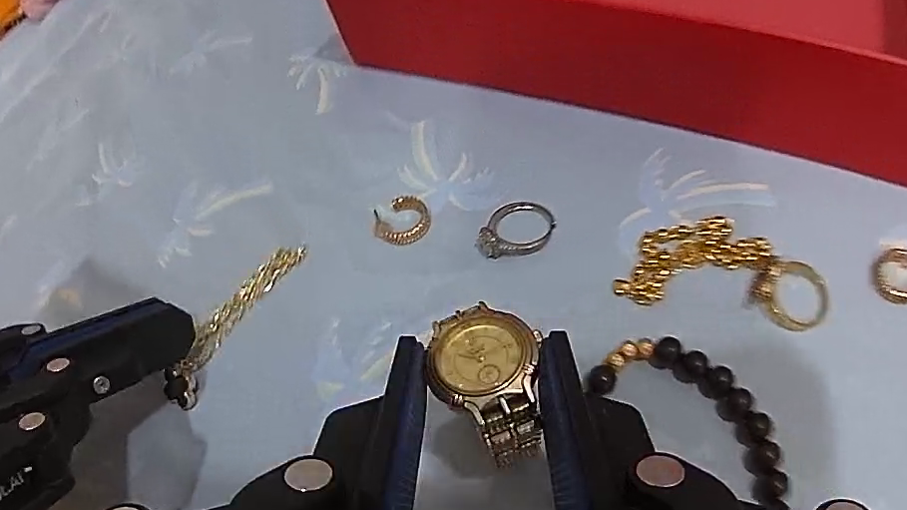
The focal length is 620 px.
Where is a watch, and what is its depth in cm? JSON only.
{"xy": [481, 351], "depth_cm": 11.8}
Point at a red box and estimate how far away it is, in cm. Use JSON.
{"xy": [708, 22], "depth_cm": 16.7}
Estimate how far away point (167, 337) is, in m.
0.163
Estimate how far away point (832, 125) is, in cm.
17.2
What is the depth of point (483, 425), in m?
0.115
